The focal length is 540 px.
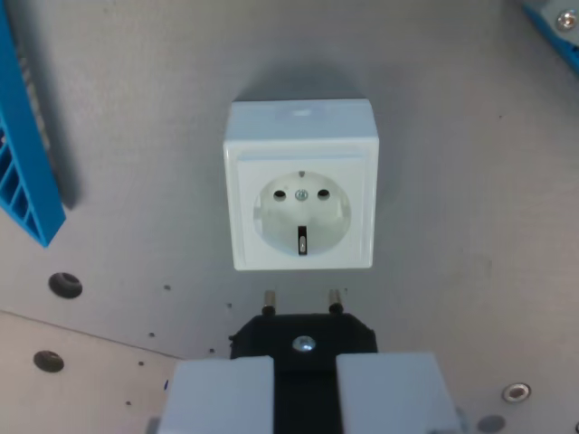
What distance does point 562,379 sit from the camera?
0.333m

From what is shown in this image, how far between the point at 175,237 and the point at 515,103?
6.94 inches

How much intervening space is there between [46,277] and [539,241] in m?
0.261

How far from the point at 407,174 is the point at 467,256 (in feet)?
0.196

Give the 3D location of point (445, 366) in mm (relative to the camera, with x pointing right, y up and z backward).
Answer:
(93, -87, -328)

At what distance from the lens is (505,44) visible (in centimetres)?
23.6

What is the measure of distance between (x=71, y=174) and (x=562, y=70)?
23.1 cm

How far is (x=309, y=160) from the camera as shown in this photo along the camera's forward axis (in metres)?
0.213

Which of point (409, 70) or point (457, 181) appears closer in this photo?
point (409, 70)

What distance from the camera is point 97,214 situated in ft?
0.922

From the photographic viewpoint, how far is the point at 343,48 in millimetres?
238

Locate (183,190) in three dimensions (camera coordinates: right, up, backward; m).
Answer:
(-0.052, 0.015, -0.273)

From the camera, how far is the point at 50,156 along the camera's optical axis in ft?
0.872

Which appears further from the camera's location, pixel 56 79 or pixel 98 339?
pixel 98 339

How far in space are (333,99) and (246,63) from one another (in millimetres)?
42

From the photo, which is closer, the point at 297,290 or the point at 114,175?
the point at 114,175

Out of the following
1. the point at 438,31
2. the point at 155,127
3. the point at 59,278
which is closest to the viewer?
the point at 438,31

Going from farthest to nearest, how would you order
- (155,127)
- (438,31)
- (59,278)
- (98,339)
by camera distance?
(98,339) → (59,278) → (155,127) → (438,31)

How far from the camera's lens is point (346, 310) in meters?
0.310

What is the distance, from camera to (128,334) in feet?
1.048

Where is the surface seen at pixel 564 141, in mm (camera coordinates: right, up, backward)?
(129, 36, -258)

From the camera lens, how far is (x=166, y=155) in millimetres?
264

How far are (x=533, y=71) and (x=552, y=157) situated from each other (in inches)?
1.75
